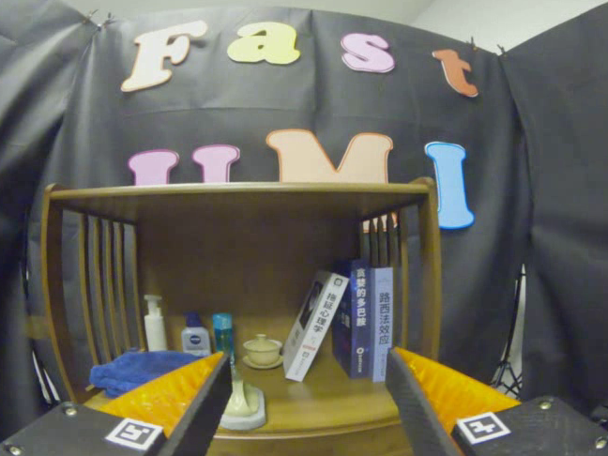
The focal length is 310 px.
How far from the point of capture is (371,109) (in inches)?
34.08

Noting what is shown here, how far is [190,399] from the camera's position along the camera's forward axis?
9.3cm

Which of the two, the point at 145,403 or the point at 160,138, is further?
the point at 160,138

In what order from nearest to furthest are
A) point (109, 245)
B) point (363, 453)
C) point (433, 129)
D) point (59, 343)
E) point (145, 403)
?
point (145, 403)
point (59, 343)
point (363, 453)
point (109, 245)
point (433, 129)

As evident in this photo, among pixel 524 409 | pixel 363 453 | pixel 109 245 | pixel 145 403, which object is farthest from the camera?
pixel 109 245

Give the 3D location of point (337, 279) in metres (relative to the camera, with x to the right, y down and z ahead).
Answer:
(0.059, 0.105, 0.540)

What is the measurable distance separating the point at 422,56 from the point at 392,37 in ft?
0.490

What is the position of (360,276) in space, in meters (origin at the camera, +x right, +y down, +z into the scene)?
(0.101, 0.099, 0.536)

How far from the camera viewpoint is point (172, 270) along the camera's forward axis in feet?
2.190

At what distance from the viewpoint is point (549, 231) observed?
33.29 inches

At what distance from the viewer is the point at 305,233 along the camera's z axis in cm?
72.2

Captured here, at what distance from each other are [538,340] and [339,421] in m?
0.992

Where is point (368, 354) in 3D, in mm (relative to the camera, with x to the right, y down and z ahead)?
(118, 267, 515)

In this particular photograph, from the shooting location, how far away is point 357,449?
0.382 m

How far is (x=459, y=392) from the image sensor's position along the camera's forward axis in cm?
8.9

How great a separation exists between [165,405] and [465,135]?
1124mm

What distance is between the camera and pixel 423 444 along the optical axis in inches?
2.85

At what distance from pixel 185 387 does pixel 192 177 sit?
0.731 meters

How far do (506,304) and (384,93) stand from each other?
36.96 inches

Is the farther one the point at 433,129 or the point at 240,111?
the point at 433,129

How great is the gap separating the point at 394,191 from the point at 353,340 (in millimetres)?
316

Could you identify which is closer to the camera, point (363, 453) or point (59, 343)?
point (59, 343)

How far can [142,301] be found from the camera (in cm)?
63.8
